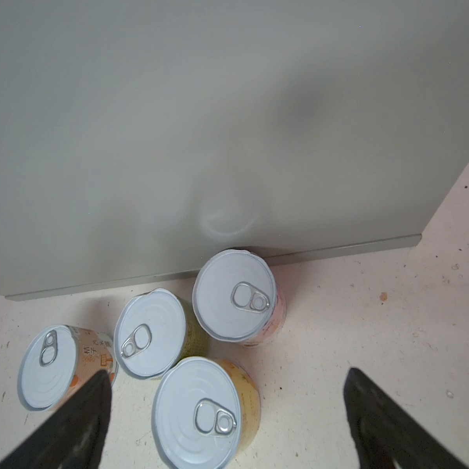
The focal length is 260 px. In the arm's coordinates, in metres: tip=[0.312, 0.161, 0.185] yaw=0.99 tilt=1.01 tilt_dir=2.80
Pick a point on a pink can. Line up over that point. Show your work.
Pink can: at (237, 295)
Spot straight below the gripper: (289, 384)
Offset right in the picture ≈ -0.028 m
Offset up in the picture ≈ 0.063 m
Picture right, in the arm's axes = (cos(yaw), sin(yaw)) = (cos(0.99), sin(0.99)) = (0.549, 0.836)
Picture up, in the arm's axes = (-sin(yaw), cos(yaw)) = (-0.836, 0.549)
Move = offset right × picture right + offset up × picture up = -0.028 × (0.549, 0.836) + 0.063 × (-0.836, 0.549) = (-0.068, 0.011) m
New position = tip + move = (0.312, 0.161) + (-0.068, 0.011) = (0.244, 0.172) m
Length of the move = √((-0.068)² + 0.011²) = 0.069 m
Lined up before the move (within 0.02 m)? 0.069 ≥ 0.02, so no
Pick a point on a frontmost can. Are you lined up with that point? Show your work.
Frontmost can: at (67, 352)
Spot straight below the gripper: (289, 384)
Offset right in the picture ≈ -0.207 m
Offset up in the picture ≈ 0.028 m
Picture right, in the arm's axes = (cos(yaw), sin(yaw)) = (cos(0.99), sin(0.99)) = (0.549, 0.836)
Picture up, in the arm's axes = (-sin(yaw), cos(yaw)) = (-0.836, 0.549)
Move = offset right × picture right + offset up × picture up = -0.207 × (0.549, 0.836) + 0.028 × (-0.836, 0.549) = (-0.137, -0.158) m
New position = tip + move = (0.312, 0.161) + (-0.137, -0.158) = (0.175, 0.003) m
Length of the move = √((-0.137)² + (-0.158)²) = 0.209 m
Lined up (within 0.02 m)? 0.209 ≥ 0.02, so no
